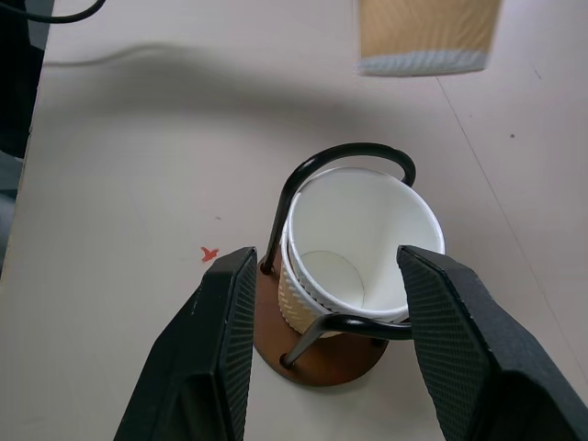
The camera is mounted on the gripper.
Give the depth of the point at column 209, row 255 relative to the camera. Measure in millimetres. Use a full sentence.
In this image, the depth of the point at column 209, row 255 is roughly 260 mm.

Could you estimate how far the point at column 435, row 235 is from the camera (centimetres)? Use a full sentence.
Measured from the camera, the point at column 435, row 235 is 17.1 cm away.

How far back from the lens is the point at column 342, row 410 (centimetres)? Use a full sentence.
From the viewpoint of this photo, the point at column 342, row 410 is 23.0 cm away.

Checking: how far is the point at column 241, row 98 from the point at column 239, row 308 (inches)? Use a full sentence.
As the crow flies, the point at column 241, row 98 to the point at column 239, row 308 is 11.4 in.

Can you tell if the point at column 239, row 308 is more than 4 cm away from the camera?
Yep

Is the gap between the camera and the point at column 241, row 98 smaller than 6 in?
Nope

